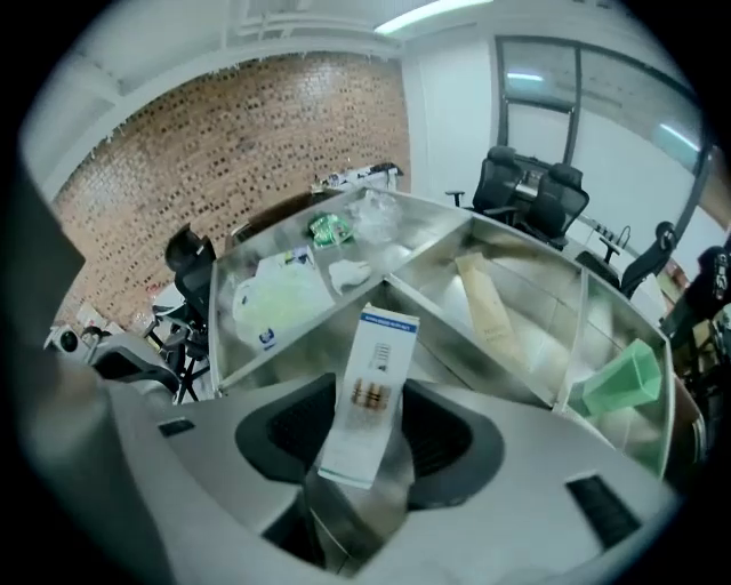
[request] What depth does the camera see the tall white box @ (372, 387) at?
[reply] ~3.8 inches.
[request] distance camera the beige package @ (484, 299)
[reply] ~8.7 inches.
[request] what is distance of the point at (337, 227) to the camera
[reply] ~16.1 inches.
[request] Tell me the distance from the viewpoint to the point at (263, 173).
[reply] ~59.8 inches.
[request] Say how far the beige package @ (484, 299) is from the point at (337, 227).
[reply] ~13.8 inches.
[request] Out of the point at (223, 383) and the point at (493, 282), which is closer in?
[reply] The point at (223, 383).
[request] Could you estimate how far the point at (436, 136) is from the camera?
[reply] ~71.9 inches.
